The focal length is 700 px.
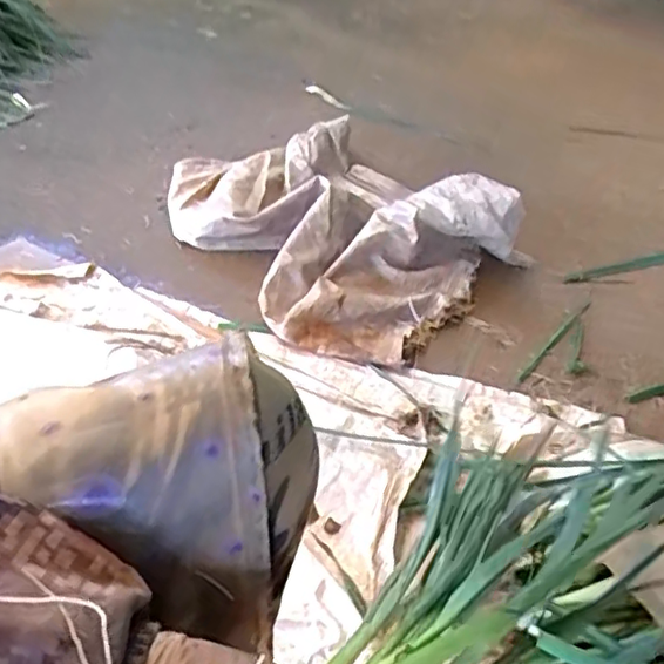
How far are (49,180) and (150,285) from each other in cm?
37.8

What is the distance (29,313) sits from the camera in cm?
99.5

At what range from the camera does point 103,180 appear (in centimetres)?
138.7

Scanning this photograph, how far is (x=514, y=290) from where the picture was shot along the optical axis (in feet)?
3.636

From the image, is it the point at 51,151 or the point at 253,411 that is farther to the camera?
the point at 51,151

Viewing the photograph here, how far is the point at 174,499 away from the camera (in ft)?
1.107

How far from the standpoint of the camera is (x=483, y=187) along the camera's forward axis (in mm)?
1024

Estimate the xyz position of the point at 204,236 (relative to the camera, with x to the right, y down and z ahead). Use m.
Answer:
(-0.210, -0.157, 1.158)

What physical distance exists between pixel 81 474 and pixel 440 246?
866 mm

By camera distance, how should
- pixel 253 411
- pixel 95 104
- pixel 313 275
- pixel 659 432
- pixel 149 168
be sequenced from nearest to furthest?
1. pixel 253 411
2. pixel 659 432
3. pixel 313 275
4. pixel 149 168
5. pixel 95 104

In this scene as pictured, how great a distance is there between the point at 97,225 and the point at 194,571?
983 mm

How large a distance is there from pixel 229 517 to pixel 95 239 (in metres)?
0.953

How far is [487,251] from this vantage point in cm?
110.1

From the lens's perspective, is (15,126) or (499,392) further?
(15,126)

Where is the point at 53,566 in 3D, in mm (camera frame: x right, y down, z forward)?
(-122, 103, 308)

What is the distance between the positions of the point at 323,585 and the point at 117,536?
1.327ft

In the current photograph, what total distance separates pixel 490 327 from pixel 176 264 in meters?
0.518

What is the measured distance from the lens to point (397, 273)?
108.8cm

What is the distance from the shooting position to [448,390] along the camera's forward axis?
0.953 metres

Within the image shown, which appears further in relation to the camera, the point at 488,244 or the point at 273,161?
the point at 273,161

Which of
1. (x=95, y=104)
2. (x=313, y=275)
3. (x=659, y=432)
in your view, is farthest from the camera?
(x=95, y=104)

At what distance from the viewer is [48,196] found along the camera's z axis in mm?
1277

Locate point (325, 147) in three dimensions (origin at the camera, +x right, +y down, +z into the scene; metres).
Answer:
(-0.012, -0.346, 1.317)
